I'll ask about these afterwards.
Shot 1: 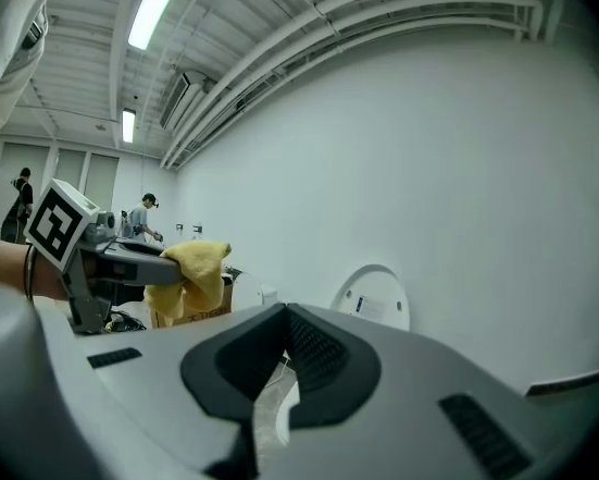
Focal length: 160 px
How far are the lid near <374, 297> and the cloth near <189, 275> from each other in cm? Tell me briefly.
Close to 83.5 cm.
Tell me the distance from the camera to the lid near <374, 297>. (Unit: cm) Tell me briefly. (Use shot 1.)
78.5 cm from the camera.
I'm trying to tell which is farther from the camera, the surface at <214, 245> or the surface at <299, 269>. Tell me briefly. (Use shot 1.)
I think the surface at <299, 269>.
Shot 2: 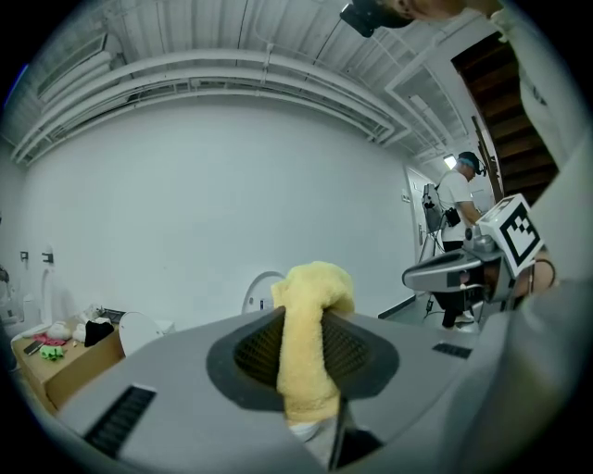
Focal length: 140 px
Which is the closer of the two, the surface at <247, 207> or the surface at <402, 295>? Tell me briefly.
The surface at <247, 207> is nearer the lens.
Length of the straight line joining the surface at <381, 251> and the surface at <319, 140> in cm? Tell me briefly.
Somewhere around 130.2 cm.
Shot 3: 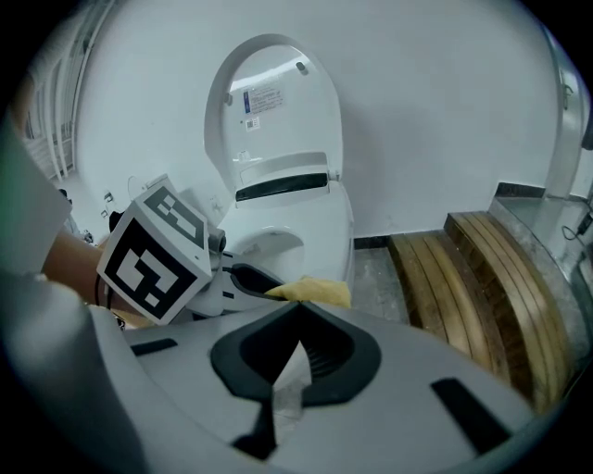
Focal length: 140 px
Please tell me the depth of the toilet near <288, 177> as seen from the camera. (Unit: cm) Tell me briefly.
Around 37.8 cm.
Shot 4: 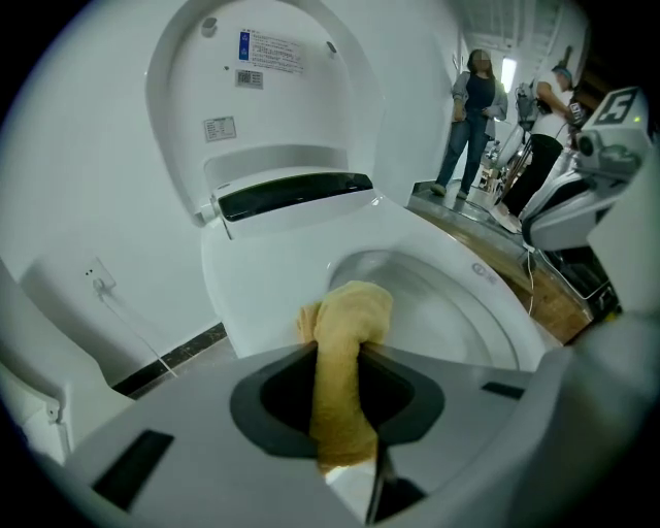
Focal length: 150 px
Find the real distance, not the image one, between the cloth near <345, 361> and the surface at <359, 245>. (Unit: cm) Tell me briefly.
It's about 19.1 cm.
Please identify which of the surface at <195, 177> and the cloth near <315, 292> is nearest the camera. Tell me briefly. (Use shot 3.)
The nearer one is the cloth near <315, 292>.
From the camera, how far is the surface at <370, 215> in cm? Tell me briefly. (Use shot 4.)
About 28.6 cm from the camera.
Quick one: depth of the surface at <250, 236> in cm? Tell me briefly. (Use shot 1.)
146.2 cm.
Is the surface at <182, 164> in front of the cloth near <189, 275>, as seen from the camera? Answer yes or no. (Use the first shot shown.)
No
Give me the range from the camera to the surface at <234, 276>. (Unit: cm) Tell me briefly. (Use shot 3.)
Its depth is about 13.8 cm.
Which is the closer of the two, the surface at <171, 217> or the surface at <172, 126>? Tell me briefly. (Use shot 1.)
The surface at <172, 126> sits closer.
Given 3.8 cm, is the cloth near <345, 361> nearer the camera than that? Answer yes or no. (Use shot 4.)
No
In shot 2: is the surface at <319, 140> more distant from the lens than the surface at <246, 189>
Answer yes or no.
Yes
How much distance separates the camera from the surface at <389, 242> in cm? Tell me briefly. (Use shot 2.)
Maybe 141.2 cm.
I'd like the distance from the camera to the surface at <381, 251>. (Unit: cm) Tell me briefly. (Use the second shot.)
The surface at <381, 251> sits about 134.7 cm away.
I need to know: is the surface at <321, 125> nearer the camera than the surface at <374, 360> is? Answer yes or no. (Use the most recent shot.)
No
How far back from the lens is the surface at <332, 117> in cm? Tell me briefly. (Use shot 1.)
About 96.8 cm from the camera.
